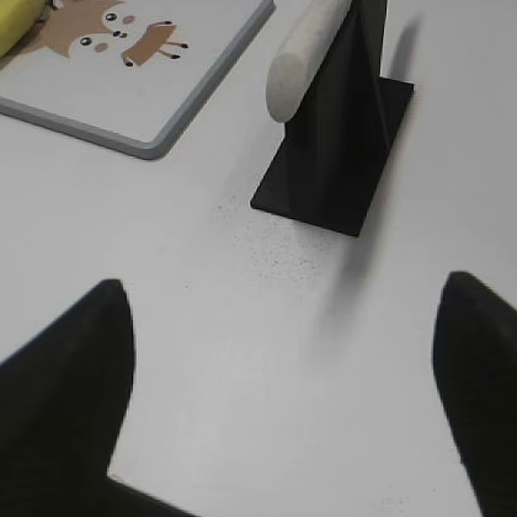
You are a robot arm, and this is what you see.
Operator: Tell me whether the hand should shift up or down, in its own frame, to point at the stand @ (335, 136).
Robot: It's down in the gripper's frame.
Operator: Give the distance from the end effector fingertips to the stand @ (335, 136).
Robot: 10.7 inches away.
